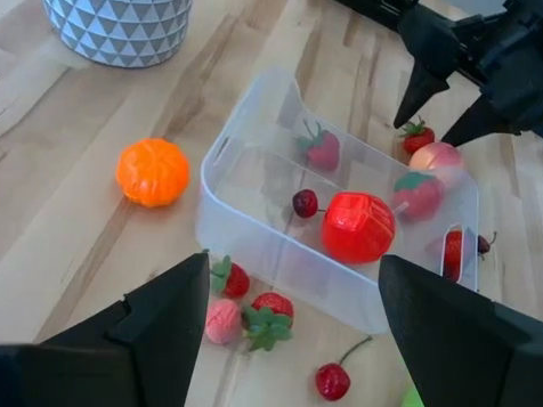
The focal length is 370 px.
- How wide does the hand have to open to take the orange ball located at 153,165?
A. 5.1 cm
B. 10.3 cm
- A
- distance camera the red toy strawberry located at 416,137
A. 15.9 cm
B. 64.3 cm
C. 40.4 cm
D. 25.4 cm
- C
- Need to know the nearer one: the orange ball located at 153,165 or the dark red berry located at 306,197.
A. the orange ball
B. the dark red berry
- A
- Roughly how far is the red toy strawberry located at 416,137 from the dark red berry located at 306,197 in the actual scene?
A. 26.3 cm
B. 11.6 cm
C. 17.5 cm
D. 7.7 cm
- C
